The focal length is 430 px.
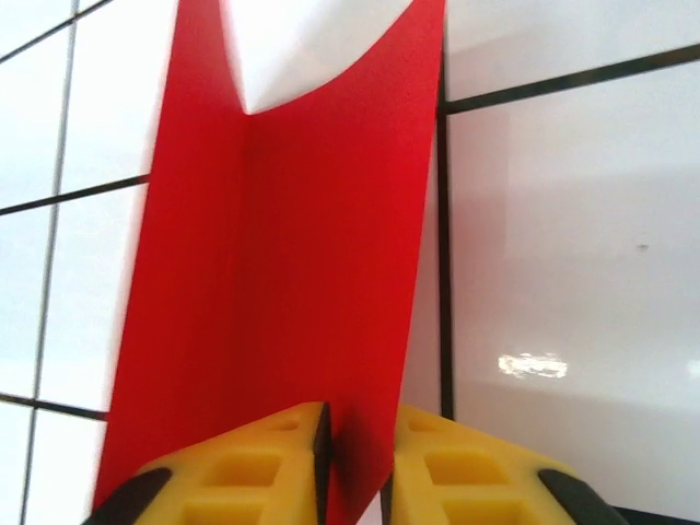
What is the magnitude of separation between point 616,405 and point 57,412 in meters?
0.220

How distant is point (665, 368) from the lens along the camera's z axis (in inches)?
3.55

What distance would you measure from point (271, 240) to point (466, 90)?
0.250 ft

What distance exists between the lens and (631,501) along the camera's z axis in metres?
0.090

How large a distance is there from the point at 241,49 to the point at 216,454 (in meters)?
0.149

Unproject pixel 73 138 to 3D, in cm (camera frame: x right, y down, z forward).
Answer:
(-13.9, -6.4, 21.7)

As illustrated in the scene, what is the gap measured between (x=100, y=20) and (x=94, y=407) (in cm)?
18.9

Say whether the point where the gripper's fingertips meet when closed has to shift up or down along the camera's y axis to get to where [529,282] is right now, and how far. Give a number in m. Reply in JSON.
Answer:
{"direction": "up", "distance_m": 0.030}

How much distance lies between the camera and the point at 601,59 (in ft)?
0.338

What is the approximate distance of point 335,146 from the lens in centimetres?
13.7

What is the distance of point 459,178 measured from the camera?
11.7cm

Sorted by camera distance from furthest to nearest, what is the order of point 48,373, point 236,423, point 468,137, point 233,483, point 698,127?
point 48,373 > point 236,423 > point 468,137 > point 698,127 > point 233,483

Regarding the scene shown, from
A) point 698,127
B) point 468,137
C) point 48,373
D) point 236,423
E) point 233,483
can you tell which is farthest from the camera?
point 48,373

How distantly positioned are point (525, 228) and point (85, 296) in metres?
0.187

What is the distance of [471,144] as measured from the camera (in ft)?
0.381

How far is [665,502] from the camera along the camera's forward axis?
0.287 feet

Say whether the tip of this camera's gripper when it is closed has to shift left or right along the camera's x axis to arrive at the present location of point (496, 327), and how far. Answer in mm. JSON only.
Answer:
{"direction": "right", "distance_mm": 35}

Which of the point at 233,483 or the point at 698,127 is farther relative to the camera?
the point at 698,127

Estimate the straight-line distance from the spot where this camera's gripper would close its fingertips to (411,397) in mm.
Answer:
27

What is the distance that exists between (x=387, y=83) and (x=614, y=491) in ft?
0.385

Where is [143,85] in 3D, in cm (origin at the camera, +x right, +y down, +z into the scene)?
(-9.2, -8.0, 19.3)

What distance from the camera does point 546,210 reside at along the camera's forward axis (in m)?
0.105

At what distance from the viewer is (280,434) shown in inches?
2.94

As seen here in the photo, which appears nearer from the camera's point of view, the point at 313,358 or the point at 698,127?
the point at 698,127

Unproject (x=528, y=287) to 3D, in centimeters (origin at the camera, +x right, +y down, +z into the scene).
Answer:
(4.4, 0.5, 10.5)

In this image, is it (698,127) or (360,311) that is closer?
(698,127)

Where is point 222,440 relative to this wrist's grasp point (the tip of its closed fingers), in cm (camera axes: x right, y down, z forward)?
(-2.3, -0.4, -2.1)
